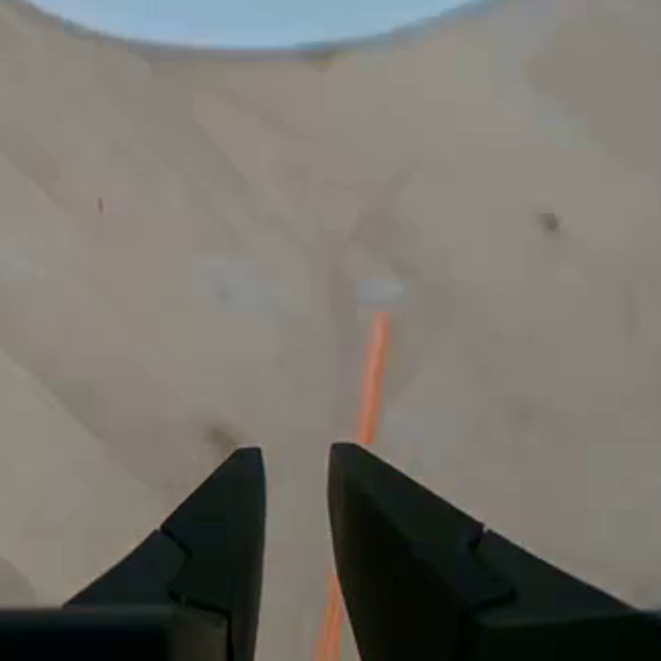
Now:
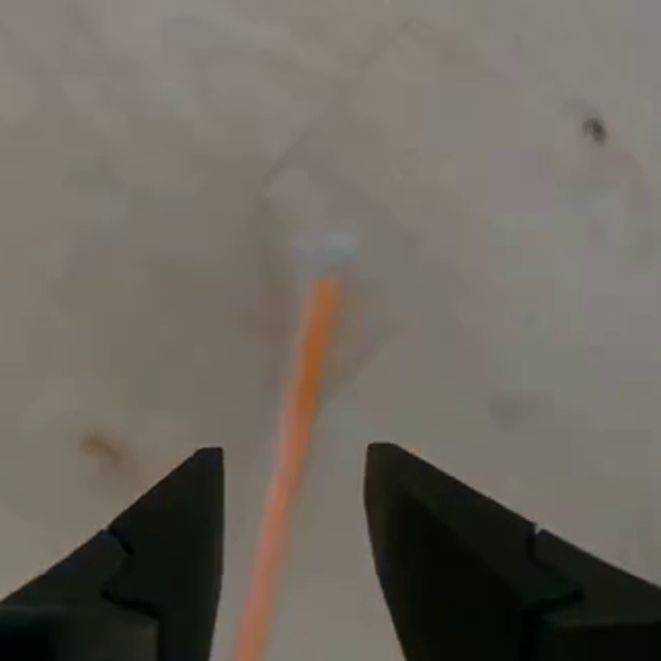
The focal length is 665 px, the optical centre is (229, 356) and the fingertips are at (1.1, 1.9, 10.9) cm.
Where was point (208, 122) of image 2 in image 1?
[300, 211]
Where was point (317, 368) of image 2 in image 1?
[377, 380]
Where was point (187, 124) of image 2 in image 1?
[286, 212]
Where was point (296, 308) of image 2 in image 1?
[361, 337]
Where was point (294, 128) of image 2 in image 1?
[356, 217]
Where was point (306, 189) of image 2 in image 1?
[366, 256]
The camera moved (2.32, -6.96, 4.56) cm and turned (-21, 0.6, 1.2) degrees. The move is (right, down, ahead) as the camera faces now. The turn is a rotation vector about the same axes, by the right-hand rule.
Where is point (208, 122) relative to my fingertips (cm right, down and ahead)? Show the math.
Same point in image 1: (300, 211)
Lens distortion: small
Without the rotation = (300, 211) rotated by (21, -0.6, -1.2) degrees = (298, -82)
Shift in y = -82 - 122 = -204 px
Pixels from centre = -82 - 356 = -438 px
Depth = (focal length * move down - pixels from centre * move ahead) / shift = (665 * (-6.96) - (-438) * 4.56) / (-204) = (-4628.4 - (-1997.28)) / (-204) = -2631.12 / (-204) = 12.9 cm
Right of the camera = (x - centre x) * depth / focal length = (208 - 229) * 12.9 / 665 = -0.4 cm
Down from the camera = (y - centre y) * depth / focal length = (122 - 356) * 12.9 / 665 = -4.5 cm
Offset = (right, down, depth) - fingertips = (-0.4, -4.5, 12.9) - (1.1, 1.9, 10.9) = (-1.5, -6.4, 2.0) cm
Between the fingers? no
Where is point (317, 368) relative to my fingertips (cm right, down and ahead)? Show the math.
Same point in image 1: (377, 380)
Lens distortion: small
Without the rotation = (377, 380) rotated by (21, -0.6, -1.2) degrees = (376, 125)
Shift in y = 125 - 368 = -243 px
Pixels from centre = 125 - 356 = -231 px
Depth = (focal length * move down - pixels from centre * move ahead) / shift = (665 * (-6.96) - (-231) * 4.56) / (-243) = (-4628.4 - (-1053.36)) / (-243) = -3575.04 / (-243) = 14.7 cm
Right of the camera = (x - centre x) * depth / focal length = (317 - 229) * 14.7 / 665 = 1.9 cm
Down from the camera = (y - centre y) * depth / focal length = (368 - 356) * 14.7 / 665 = 0.3 cm
Offset = (right, down, depth) - fingertips = (1.9, 0.3, 14.7) - (1.1, 1.9, 10.9) = (0.8, -1.6, 3.8) cm
Between the fingers? no
